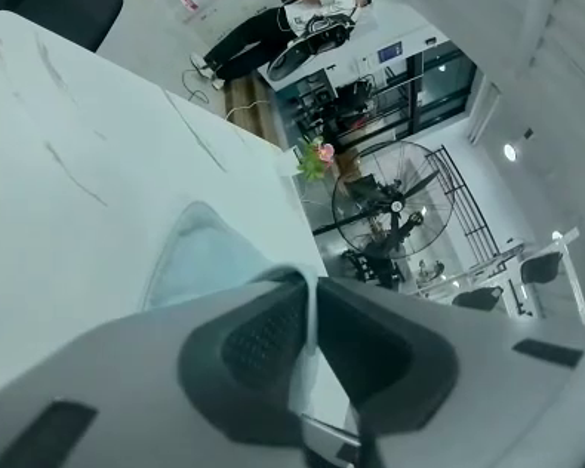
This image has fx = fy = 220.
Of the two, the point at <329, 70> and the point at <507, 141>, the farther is the point at <507, 141>.
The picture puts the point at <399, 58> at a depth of 2.75 m.
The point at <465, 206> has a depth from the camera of 5.71 m.
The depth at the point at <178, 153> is 0.28 m.
